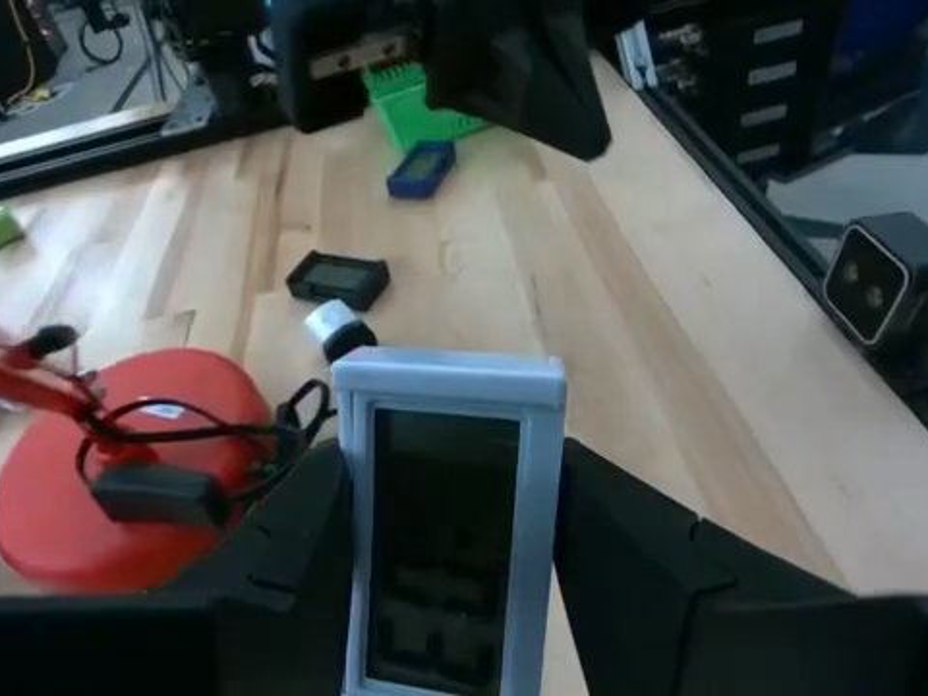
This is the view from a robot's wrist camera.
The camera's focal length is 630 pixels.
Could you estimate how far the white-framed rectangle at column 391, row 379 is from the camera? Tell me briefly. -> The depth is 9.0 cm.
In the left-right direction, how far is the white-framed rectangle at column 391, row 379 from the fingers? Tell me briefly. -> Close to 1.1 cm to the left.
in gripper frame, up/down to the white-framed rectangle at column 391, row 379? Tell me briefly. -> Nudge it 2.1 cm up.
